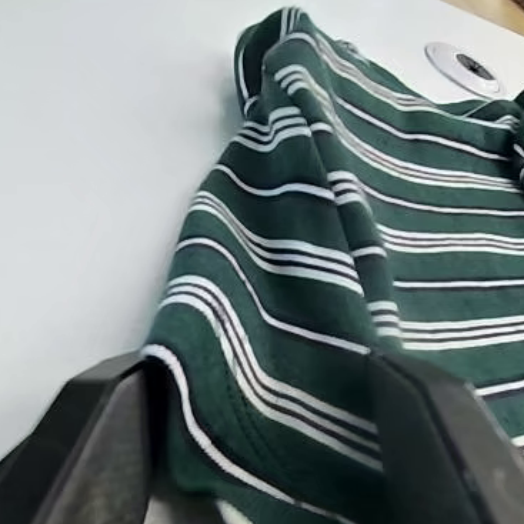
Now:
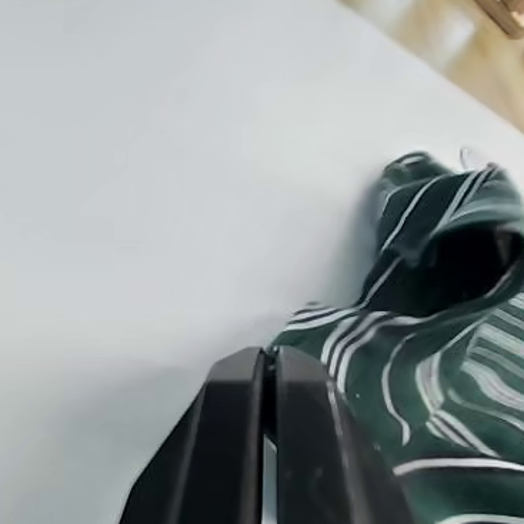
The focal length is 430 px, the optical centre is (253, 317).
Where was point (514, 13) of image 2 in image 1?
out of view
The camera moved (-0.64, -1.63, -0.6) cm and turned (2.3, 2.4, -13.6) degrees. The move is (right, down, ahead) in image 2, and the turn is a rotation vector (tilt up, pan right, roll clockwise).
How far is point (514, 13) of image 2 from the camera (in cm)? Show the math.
Match in image 1: out of view, so can't triangulate
Estimated depth ≈ 60.4 cm
